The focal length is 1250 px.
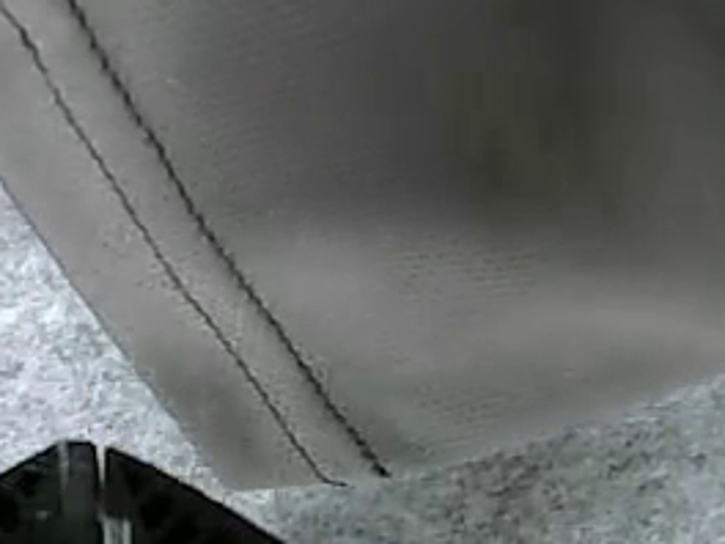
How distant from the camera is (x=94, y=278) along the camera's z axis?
0.153m

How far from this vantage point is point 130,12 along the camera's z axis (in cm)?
12.6

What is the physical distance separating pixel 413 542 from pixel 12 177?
9.7 cm

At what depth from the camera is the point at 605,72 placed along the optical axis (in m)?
0.142

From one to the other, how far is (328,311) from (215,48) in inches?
1.44

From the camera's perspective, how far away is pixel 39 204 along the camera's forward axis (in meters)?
0.146

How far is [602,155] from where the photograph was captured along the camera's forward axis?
14.5 centimetres

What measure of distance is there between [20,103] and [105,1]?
1.8cm

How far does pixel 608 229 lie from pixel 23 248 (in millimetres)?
72

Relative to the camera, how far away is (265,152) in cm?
13.7

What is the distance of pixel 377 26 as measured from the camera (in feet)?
0.436

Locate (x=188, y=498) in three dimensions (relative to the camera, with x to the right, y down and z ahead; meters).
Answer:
(-0.017, 0.022, 0.119)

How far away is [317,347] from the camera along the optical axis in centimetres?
15.4

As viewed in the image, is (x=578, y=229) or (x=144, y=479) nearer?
(x=144, y=479)

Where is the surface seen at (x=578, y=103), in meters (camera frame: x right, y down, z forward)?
(0.023, -0.018, 0.143)

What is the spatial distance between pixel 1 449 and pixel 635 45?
103mm

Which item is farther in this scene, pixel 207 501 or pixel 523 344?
pixel 523 344

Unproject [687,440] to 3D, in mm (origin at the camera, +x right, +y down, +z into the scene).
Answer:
(50, 26, 207)

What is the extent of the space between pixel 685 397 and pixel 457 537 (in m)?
0.042

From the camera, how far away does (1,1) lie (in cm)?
12.7
